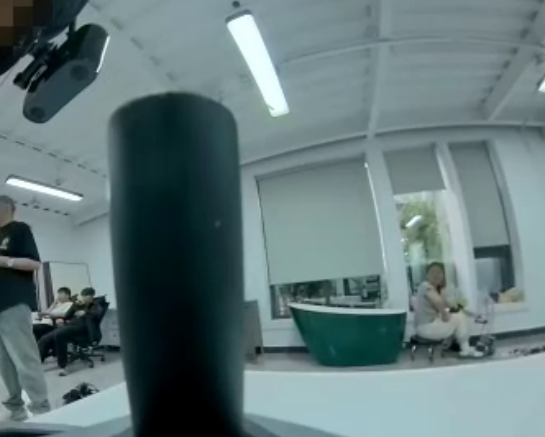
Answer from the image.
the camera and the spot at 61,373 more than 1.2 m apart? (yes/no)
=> Yes
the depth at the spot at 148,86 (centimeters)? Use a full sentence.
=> In this image, the depth of the spot at 148,86 is roughly 210.3 cm.
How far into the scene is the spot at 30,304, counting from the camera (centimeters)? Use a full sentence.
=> The spot at 30,304 is at a depth of 97.6 cm.
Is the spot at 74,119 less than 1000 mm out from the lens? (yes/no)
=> No
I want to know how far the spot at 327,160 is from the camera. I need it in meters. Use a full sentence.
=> In camera coordinates, the spot at 327,160 has a depth of 3.497 m.
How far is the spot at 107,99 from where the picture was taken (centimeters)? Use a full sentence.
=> The distance from the camera to the spot at 107,99 is 204.2 cm.
